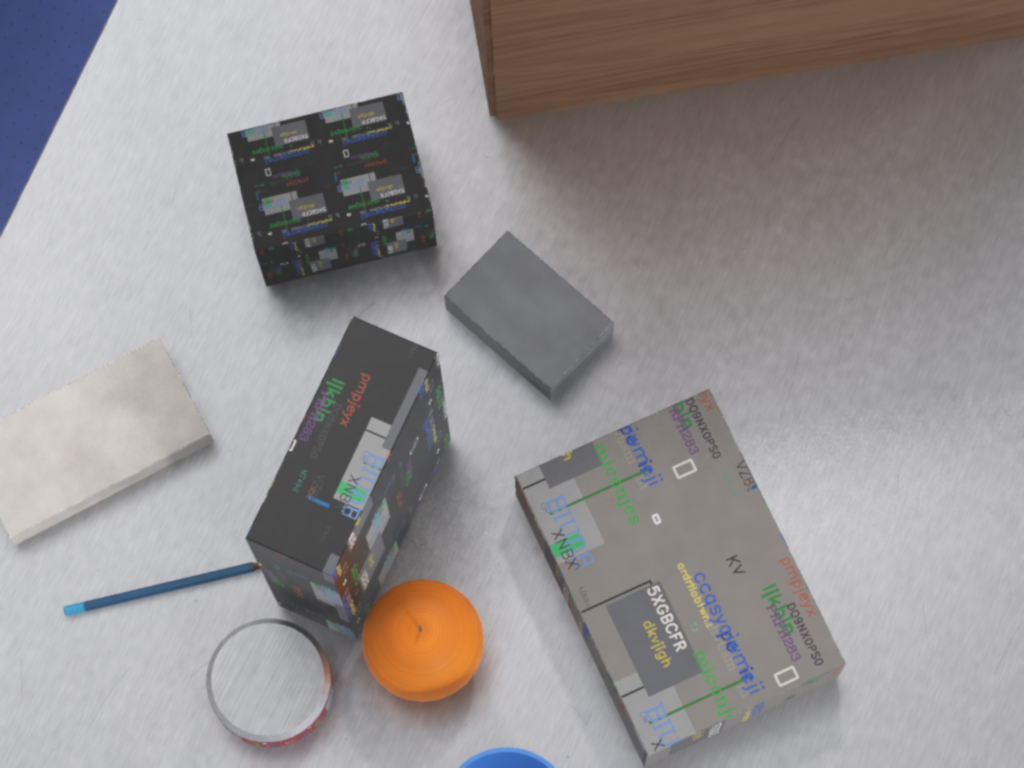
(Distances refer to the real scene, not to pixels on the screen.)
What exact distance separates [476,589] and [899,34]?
19.75 inches

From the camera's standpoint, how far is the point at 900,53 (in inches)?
80.43

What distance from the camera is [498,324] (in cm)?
196.3

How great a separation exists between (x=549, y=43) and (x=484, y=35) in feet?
0.157

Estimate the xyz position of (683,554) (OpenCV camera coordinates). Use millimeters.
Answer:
(116, 116, 1891)

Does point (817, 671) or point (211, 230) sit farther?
point (211, 230)

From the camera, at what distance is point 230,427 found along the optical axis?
6.495 feet

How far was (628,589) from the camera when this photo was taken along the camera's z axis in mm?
1885

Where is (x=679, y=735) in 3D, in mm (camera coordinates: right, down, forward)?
(112, 234, 1858)

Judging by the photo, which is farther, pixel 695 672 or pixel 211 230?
pixel 211 230

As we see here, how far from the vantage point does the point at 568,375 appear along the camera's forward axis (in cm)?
196.7

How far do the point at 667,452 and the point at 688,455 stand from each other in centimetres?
1.4

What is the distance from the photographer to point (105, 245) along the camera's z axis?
2.017m

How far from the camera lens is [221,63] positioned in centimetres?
205.4

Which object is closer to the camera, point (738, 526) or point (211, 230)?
point (738, 526)

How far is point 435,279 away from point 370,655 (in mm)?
291

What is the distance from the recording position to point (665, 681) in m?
1.868
